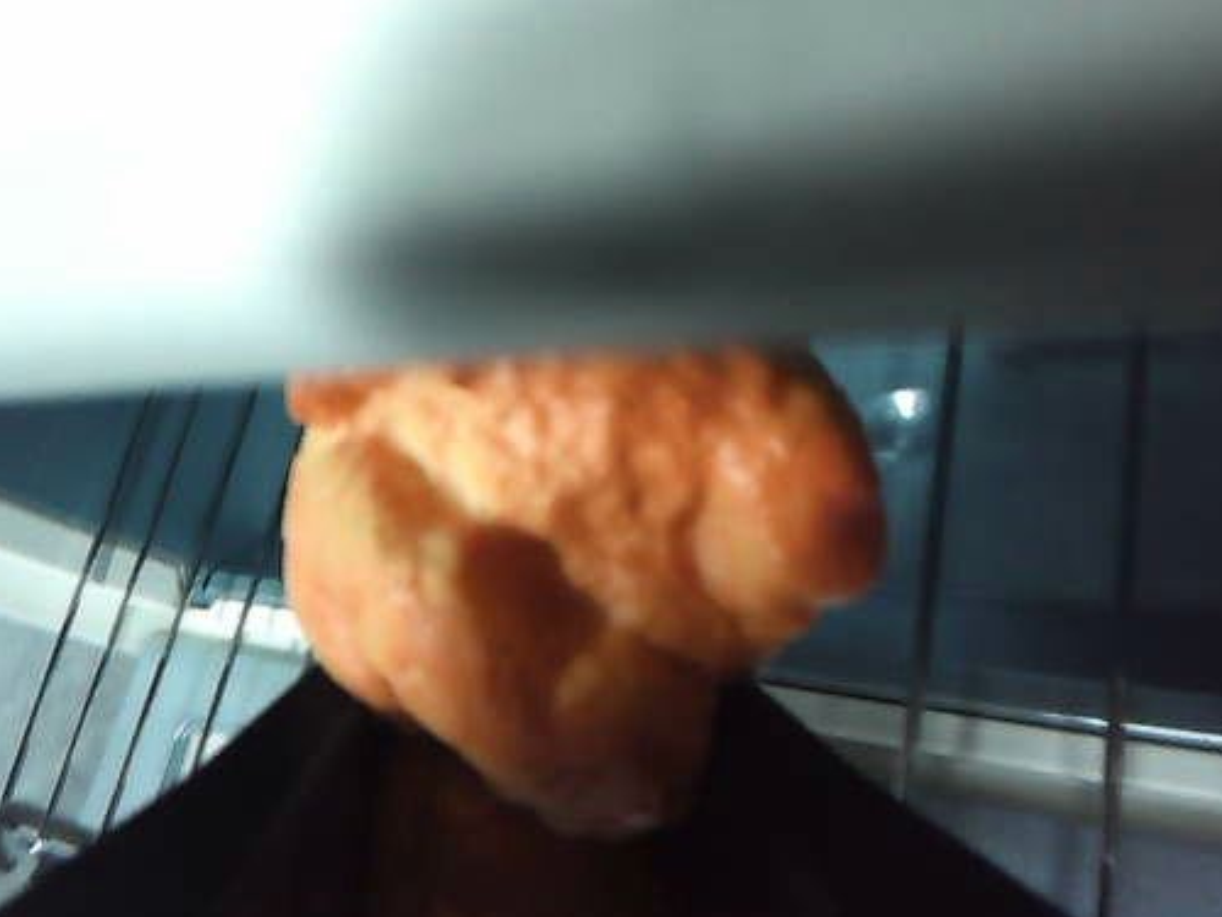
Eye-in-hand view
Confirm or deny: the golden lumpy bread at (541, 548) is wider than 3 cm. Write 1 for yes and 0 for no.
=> 1
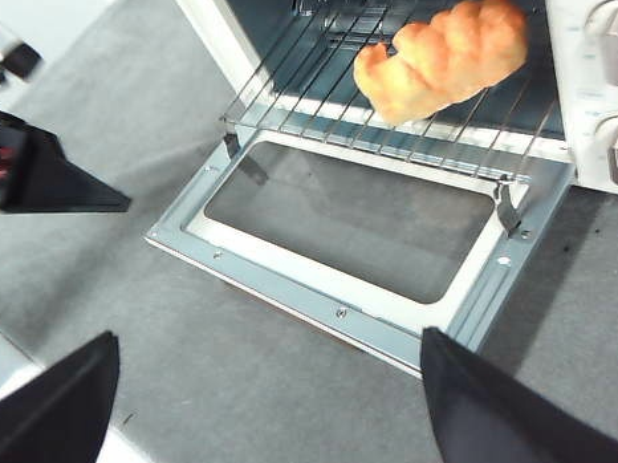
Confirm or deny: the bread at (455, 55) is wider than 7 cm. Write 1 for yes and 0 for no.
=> 0
